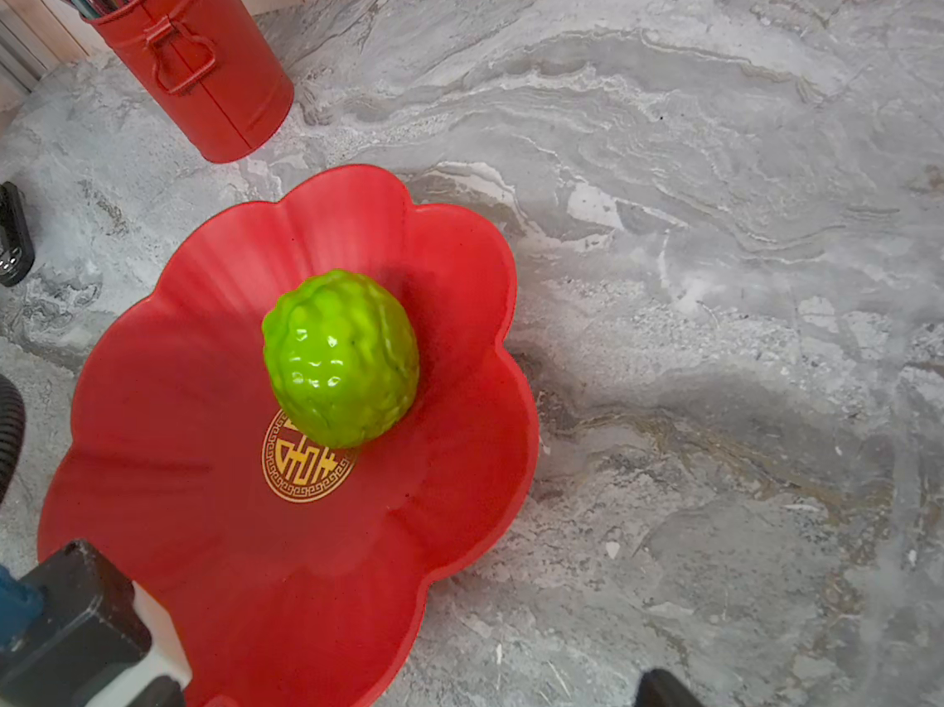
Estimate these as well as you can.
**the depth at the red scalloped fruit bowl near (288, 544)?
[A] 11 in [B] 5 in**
[A] 11 in

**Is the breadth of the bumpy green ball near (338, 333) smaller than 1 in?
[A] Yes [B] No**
[B] No

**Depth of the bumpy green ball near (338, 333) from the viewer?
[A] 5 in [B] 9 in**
[B] 9 in

